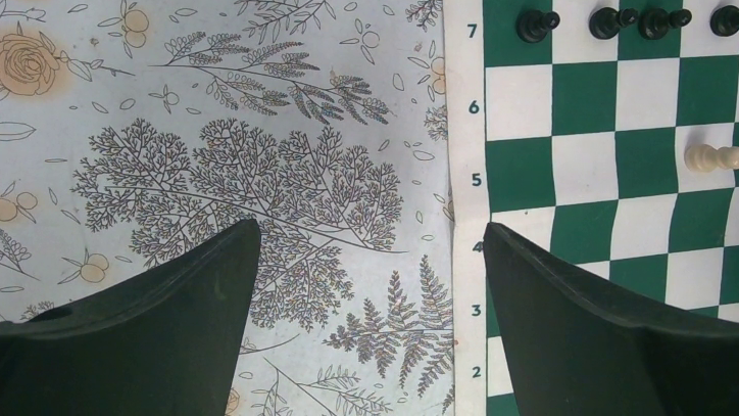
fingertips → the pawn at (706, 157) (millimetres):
204
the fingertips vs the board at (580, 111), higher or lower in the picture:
lower
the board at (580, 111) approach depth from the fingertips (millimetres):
93
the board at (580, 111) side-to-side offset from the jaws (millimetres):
right 108
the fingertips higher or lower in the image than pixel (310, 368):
higher
